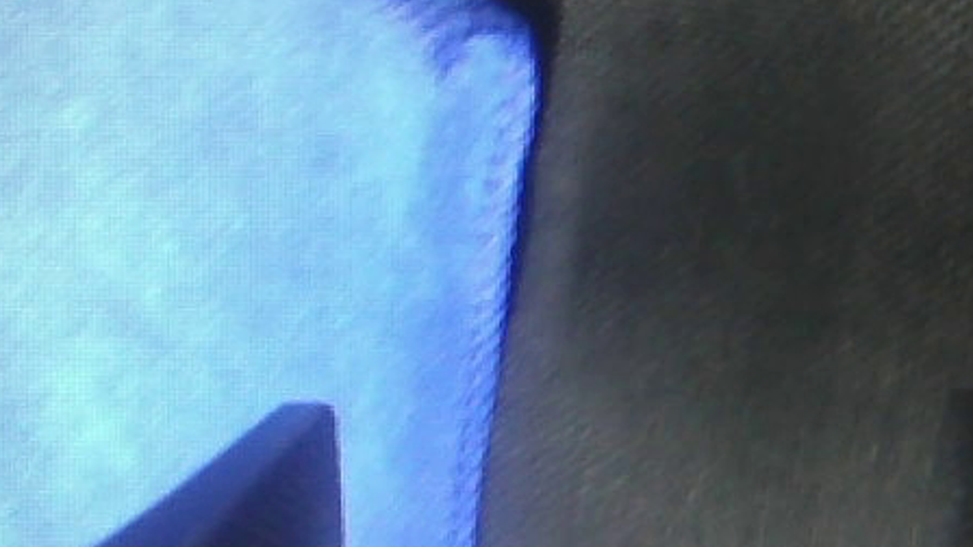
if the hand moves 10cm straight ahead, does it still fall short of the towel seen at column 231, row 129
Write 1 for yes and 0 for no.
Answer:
0
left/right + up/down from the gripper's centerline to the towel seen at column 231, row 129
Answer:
Move 5.8cm to the left and 2.4cm up to align with the towel seen at column 231, row 129.
